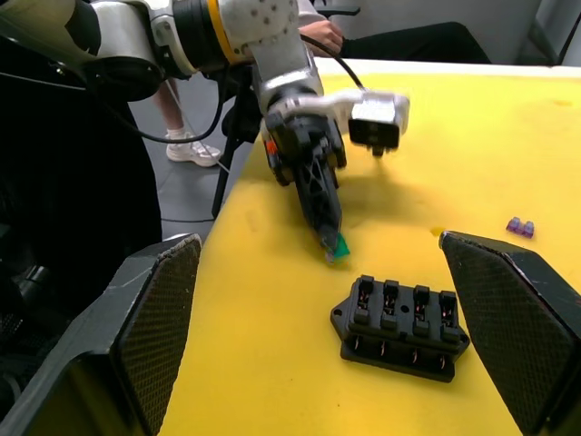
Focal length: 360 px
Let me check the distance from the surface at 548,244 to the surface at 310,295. 0.188 metres
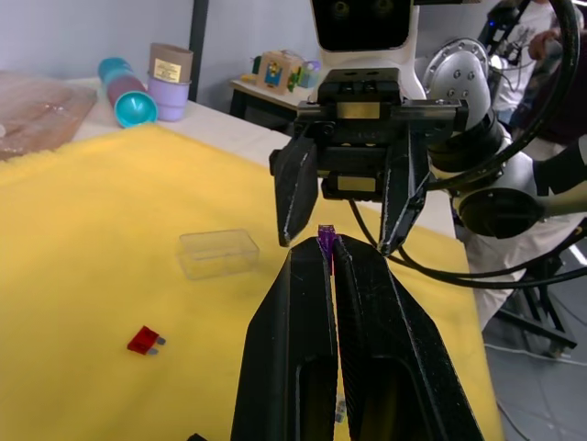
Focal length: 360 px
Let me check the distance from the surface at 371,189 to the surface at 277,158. 0.051 metres
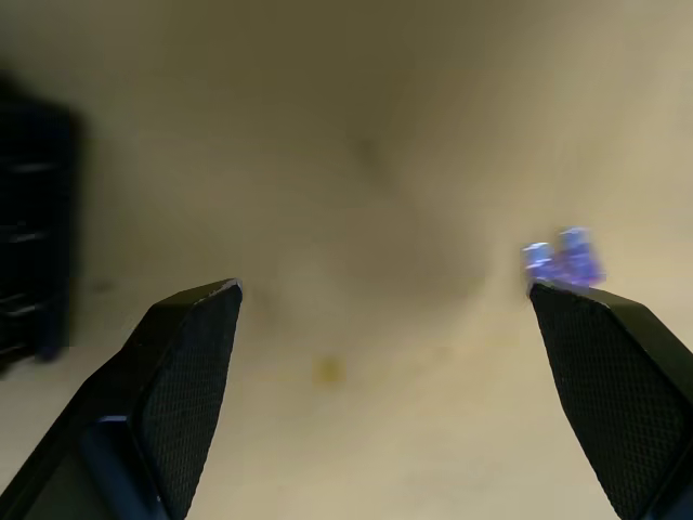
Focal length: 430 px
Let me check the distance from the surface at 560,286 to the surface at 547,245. 0.022 metres
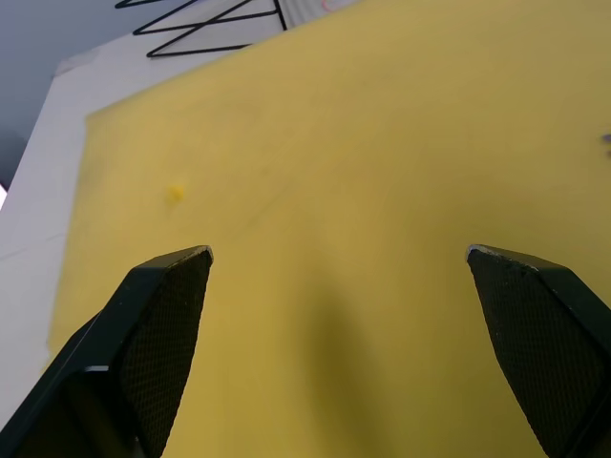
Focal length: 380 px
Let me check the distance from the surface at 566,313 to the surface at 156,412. 0.074 metres
